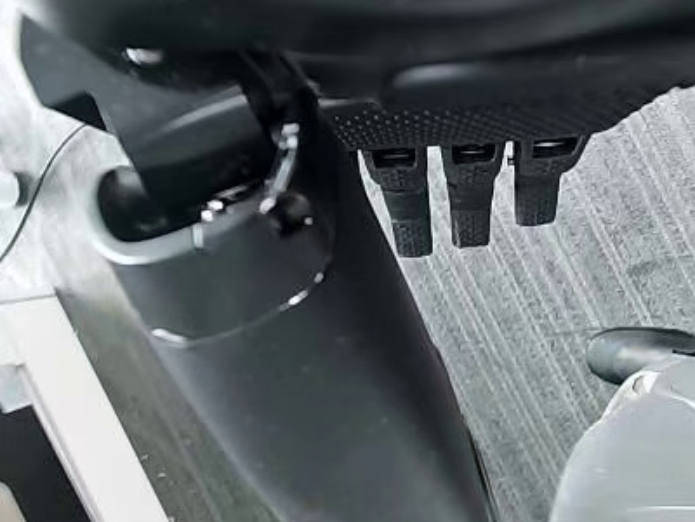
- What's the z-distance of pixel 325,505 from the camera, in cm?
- Approx. 7.8 cm
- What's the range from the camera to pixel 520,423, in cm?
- Approx. 59.9 cm
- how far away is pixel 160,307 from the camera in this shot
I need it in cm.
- Approx. 6.4 cm
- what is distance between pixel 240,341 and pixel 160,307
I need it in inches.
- Approx. 0.4 in
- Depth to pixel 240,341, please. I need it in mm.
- Approx. 66 mm
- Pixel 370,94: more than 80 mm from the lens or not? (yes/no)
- No
